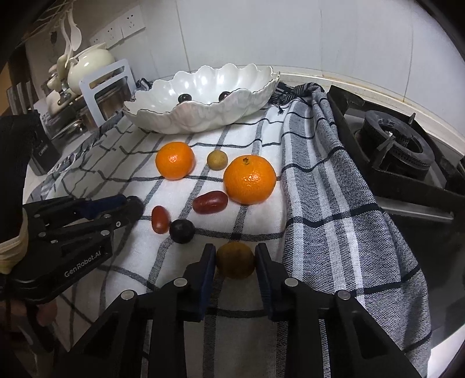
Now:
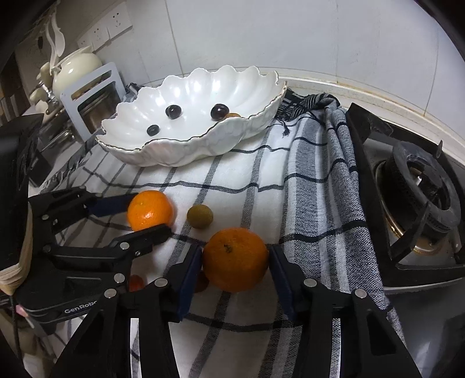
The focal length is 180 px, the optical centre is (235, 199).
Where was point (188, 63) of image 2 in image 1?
[195, 62]
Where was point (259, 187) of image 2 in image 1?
[262, 143]
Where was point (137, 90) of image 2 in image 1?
[148, 84]
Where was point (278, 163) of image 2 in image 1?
[275, 130]
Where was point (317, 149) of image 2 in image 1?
[306, 121]
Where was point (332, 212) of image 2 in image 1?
[319, 152]
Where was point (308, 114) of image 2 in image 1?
[298, 98]
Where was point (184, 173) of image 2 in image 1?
[200, 138]
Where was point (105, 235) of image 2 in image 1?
[127, 188]
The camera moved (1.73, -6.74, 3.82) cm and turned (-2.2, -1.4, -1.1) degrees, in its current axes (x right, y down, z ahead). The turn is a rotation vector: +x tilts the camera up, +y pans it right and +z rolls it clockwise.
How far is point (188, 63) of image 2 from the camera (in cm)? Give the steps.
In image 1: (195, 62)
Lens distortion: too large to triangulate
Depth by eye ≈ 31.0 cm
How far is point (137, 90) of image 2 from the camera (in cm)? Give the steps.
In image 1: (148, 84)
Lens distortion: too large to triangulate
Depth by eye ≈ 34.1 cm
